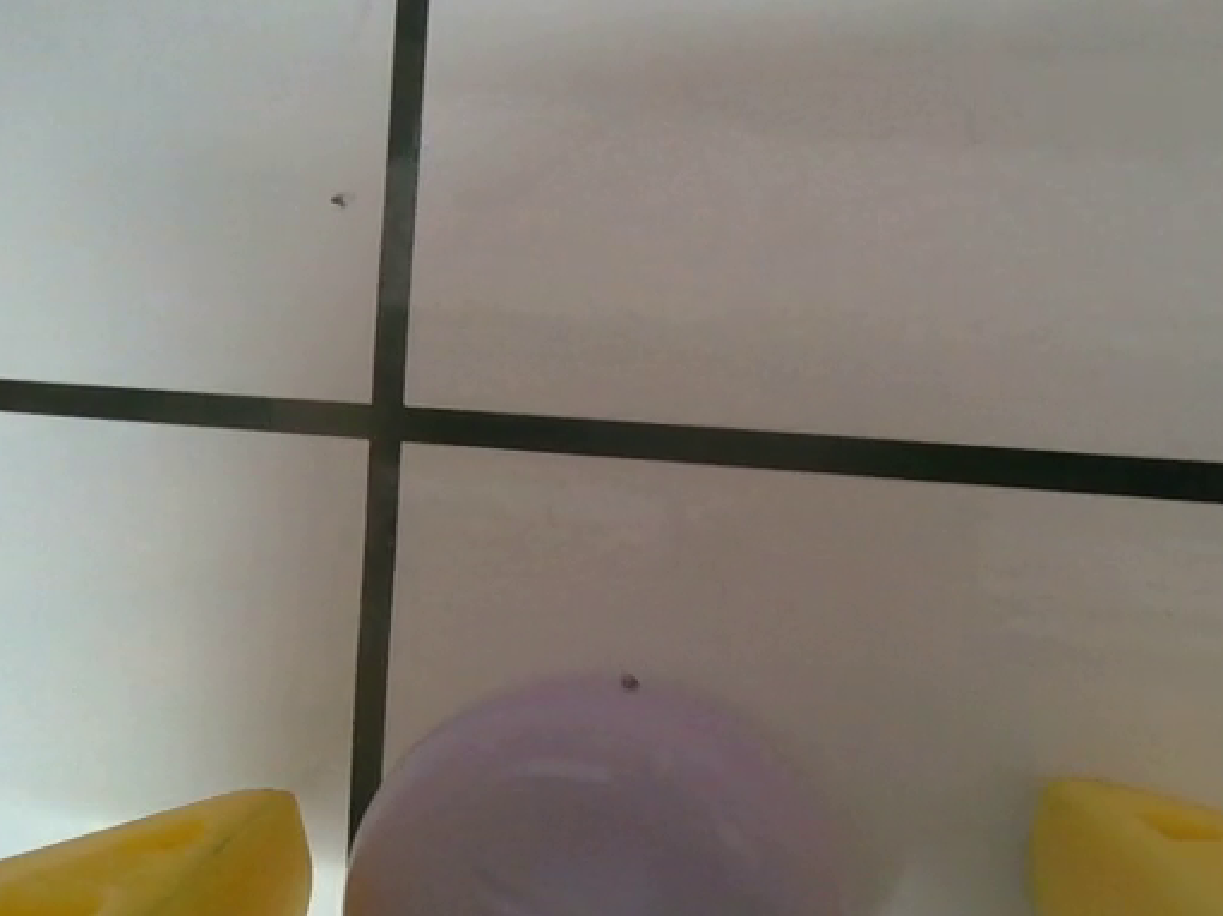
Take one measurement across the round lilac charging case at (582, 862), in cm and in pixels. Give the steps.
Real size ≈ 4.9 cm
Opposite edges: (351, 862), (838, 862)
Apparent size = 838 - 351 = 487 px
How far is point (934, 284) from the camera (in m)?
0.095
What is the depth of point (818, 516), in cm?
9.8
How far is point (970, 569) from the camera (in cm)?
9.6
